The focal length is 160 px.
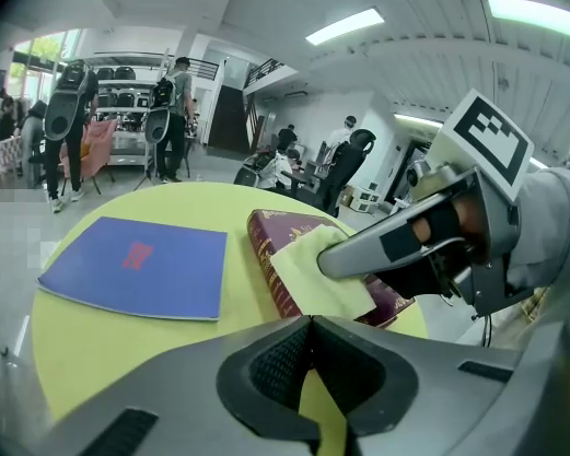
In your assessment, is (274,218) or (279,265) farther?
(274,218)

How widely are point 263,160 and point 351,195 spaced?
2.873 meters

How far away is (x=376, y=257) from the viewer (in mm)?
98

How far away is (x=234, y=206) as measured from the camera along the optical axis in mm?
373

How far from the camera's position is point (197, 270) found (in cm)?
17.7

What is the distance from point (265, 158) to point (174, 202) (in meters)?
1.815

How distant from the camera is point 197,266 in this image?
0.183m

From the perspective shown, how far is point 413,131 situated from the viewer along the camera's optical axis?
12.560ft

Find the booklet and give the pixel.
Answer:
[140,266]

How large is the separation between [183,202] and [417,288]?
40.2 centimetres

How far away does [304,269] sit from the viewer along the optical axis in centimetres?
12.9

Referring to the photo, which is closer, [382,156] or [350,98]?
[350,98]

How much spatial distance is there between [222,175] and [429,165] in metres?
3.500

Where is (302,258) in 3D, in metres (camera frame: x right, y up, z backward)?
(0.014, -0.025, -0.133)

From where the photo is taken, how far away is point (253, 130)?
550.1cm

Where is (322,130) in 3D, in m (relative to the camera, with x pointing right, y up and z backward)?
(0.971, 2.749, -4.216)

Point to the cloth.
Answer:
(315,271)

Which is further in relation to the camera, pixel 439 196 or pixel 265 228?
pixel 265 228

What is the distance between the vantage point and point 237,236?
272mm
